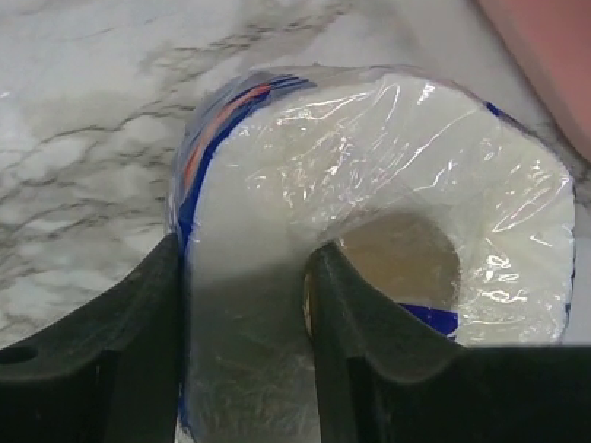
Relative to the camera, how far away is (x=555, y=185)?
13.9 centimetres

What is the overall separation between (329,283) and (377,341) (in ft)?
0.095

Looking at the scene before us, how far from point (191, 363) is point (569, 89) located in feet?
0.831

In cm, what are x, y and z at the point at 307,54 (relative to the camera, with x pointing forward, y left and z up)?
(29.2, -0.6, 8.7)

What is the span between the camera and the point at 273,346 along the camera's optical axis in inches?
5.34

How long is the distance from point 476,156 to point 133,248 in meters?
0.195

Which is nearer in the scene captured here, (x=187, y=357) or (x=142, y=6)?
(x=187, y=357)

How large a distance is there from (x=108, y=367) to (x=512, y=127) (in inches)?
4.11

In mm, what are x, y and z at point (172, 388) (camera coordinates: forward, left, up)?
(119, 25, -34)

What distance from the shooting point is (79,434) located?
6.4 cm

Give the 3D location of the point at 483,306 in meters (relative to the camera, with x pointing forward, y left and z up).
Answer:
(0.145, -0.046, -0.021)

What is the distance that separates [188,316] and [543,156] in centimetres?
9.1

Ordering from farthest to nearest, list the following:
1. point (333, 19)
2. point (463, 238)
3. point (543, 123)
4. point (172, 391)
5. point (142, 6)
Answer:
point (543, 123), point (333, 19), point (142, 6), point (463, 238), point (172, 391)

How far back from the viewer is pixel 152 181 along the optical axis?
0.925ft

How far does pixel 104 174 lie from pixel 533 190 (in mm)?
205

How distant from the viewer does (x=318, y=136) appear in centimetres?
12.6

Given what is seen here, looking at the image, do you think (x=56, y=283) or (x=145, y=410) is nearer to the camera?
(x=145, y=410)

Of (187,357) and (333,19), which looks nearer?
(187,357)

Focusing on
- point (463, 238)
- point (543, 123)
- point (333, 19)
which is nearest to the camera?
point (463, 238)

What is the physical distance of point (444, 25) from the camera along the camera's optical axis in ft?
1.005

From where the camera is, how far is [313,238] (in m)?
0.133

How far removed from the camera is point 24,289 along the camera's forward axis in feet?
0.901

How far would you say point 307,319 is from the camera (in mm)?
137
